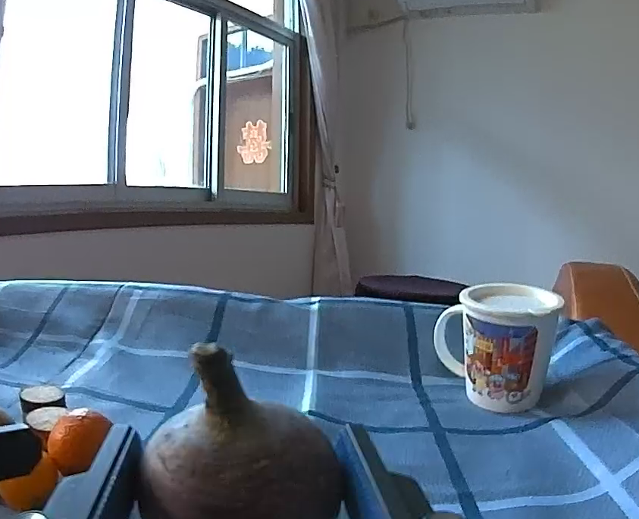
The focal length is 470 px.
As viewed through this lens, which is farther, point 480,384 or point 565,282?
point 565,282

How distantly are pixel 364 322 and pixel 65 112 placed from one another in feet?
4.675

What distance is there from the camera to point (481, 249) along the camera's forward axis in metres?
2.480

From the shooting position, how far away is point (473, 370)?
391 mm

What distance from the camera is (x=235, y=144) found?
7.359 feet

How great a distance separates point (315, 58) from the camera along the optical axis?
2.388 metres

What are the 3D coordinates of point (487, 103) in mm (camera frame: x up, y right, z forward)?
(876, 955, 2379)

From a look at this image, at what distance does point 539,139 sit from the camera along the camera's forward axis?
7.385 ft

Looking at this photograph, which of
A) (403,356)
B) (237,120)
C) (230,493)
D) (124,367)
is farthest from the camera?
(237,120)

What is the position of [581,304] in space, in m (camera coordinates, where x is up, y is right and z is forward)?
(-0.101, 0.755, 1.170)

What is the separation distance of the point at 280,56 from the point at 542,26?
4.930 ft

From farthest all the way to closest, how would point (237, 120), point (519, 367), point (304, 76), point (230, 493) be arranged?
point (304, 76)
point (237, 120)
point (519, 367)
point (230, 493)

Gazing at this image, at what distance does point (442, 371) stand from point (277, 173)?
87.18 inches

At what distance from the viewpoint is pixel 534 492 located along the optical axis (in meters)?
0.242

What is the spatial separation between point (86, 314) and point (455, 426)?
1.344 ft

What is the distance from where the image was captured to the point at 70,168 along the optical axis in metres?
1.451

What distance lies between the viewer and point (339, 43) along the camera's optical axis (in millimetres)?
2545

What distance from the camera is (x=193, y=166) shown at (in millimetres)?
1999

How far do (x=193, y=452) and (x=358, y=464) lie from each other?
0.037m

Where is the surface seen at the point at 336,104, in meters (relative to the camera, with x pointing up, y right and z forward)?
(0.873, 0.121, 2.531)

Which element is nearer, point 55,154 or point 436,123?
point 55,154

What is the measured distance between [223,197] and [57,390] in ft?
6.182

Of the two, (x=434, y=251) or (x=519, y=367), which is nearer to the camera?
(x=519, y=367)
